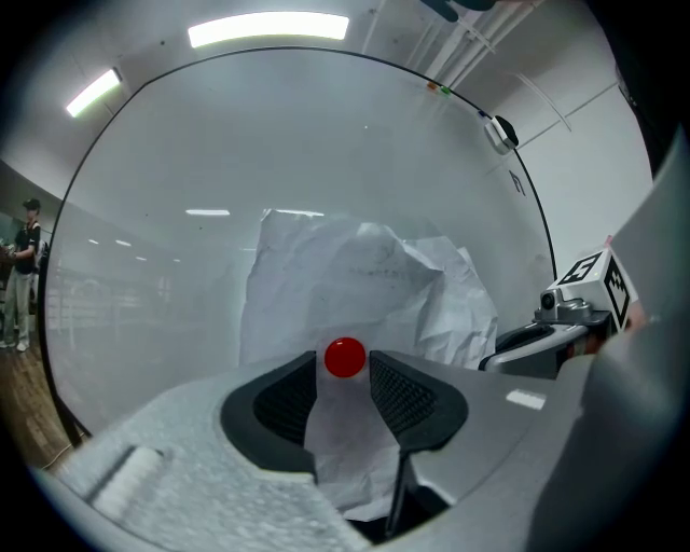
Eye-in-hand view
Depth reading at the surface at 343,137?
(A) 0.070 m (B) 0.032 m (C) 0.151 m (D) 0.325 m
Answer: C
Depth check: which is nearer the camera, the surface at 454,211 or the surface at 209,261?
(A) the surface at 454,211 (B) the surface at 209,261
Answer: B
What distance separates the surface at 328,236 from the camera?
(A) 0.487 m (B) 0.978 m (C) 0.121 m (D) 0.243 m
Answer: C
